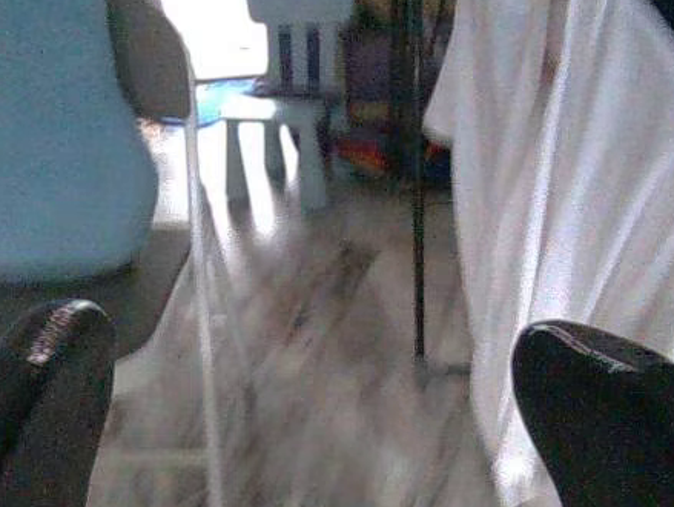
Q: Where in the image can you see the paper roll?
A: I can't see the paper roll here.
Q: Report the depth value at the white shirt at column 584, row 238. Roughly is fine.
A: about 57cm
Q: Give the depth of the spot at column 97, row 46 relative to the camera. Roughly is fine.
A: about 80cm
